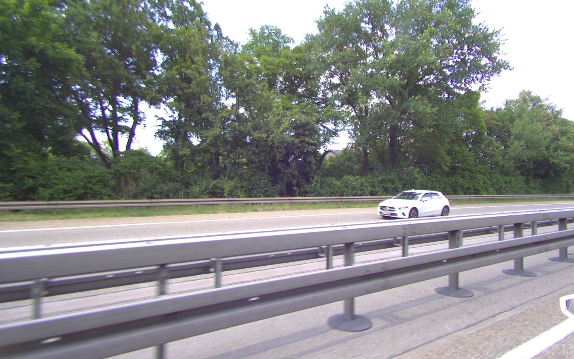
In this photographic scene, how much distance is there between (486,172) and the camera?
35.6 metres

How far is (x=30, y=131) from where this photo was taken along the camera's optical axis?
16613 millimetres

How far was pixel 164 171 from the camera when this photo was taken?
60.1 feet

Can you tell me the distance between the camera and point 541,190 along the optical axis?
41020 mm

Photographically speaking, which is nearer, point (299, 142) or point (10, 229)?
point (10, 229)

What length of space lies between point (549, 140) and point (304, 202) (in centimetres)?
3752

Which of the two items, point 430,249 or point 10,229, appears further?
point 10,229

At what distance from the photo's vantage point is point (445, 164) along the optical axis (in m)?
30.9

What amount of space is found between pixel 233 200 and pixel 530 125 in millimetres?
37961

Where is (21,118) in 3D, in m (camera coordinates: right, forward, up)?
(-12.53, 13.79, 2.84)

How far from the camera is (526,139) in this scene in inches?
1432

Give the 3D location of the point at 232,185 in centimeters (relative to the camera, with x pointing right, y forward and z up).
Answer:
(-380, 1960, -22)

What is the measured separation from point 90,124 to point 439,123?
2807cm

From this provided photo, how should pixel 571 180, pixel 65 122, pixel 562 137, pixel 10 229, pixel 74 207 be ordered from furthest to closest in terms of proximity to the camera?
pixel 571 180 > pixel 562 137 > pixel 65 122 > pixel 74 207 > pixel 10 229

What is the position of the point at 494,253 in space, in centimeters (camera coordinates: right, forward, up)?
(307, 440, -103)

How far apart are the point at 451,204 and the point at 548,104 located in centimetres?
4104

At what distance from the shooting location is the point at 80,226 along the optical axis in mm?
10477

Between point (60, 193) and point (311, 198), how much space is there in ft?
45.4

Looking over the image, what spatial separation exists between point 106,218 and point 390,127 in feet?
78.8

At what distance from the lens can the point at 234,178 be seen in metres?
19.2

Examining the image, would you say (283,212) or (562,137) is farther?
(562,137)

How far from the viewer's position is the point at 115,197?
53.3 ft

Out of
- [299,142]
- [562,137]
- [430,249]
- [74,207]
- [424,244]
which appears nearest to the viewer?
[430,249]
